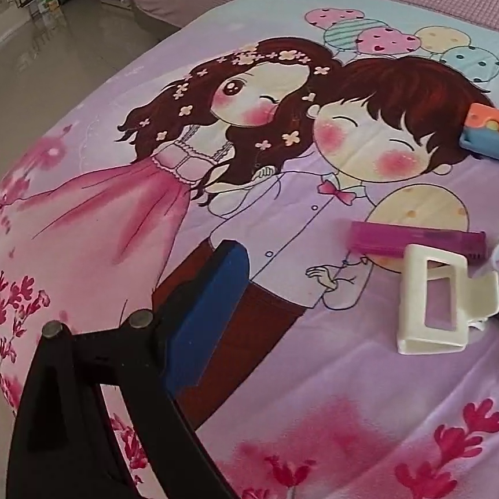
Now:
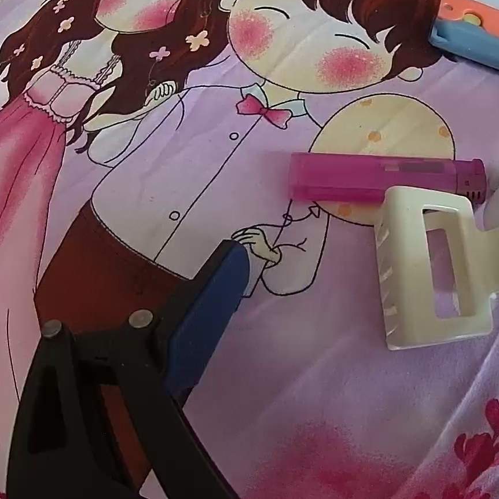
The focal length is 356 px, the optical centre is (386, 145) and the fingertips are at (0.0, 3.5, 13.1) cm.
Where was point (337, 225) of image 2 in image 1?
[378, 270]
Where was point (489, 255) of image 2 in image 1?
[470, 294]
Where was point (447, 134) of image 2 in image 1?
[464, 213]
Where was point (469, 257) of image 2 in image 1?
[457, 295]
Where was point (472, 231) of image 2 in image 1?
[463, 278]
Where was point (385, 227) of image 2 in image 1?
[403, 271]
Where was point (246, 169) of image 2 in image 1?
[321, 230]
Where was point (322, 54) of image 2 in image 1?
[379, 154]
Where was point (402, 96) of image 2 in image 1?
[434, 186]
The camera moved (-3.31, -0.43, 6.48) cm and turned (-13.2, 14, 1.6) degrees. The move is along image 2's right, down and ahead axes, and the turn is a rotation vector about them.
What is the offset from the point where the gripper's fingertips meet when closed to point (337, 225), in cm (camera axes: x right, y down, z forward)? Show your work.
Match in image 1: (378, 270)
Lens distortion: small
Without the rotation = (378, 270) rotated by (13.2, -14, -1.6) degrees = (293, 187)
Parallax in x = 293 - 337 = -44 px
Pixels from centre = 293 - 386 = -93 px
Depth = (focal length * move right - pixels from centre * move ahead) / parallax = (356 * (-3.31) - (-93) * 6.48) / (-44) = (-1178.36 - (-602.64)) / (-44) = -575.72 / (-44) = 13.1 cm
Right of the camera = (x - centre x) * depth / focal length = (337 - 386) * 13.1 / 356 = -1.8 cm
Down from the camera = (y - centre y) * depth / focal length = (225 - 145) * 13.1 / 356 = 2.9 cm
Offset = (right, down, depth) - fingertips = (-1.8, 2.9, 13.1) - (0.0, 3.5, 13.1) = (-1.8, -0.6, 0.0) cm
Between the fingers? yes
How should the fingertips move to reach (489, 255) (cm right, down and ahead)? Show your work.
Match in image 1: (470, 294)
Lens distortion: significant, but it mostly cancels in the depth
Without the rotation = (470, 294) rotated by (13.2, -14, -1.6) degrees = (381, 201)
Parallax in x = 381 - 489 = -108 px
Pixels from centre = 381 - 386 = -5 px
Depth = (focal length * move right - pixels from centre * move ahead) / parallax = (356 * (-3.31) - (-5) * 6.48) / (-108) = (-1178.36 - (-32.4)) / (-108) = -1145.96 / (-108) = 10.6 cm
Right of the camera ~ 3.3 cm
Down from the camera ~ 3.5 cm
Offset = (right, down, depth) - fingertips = (3.3, 3.5, 10.6) - (0.0, 3.5, 13.1) = (3.3, 0.0, -2.5) cm
Between the fingers? maybe
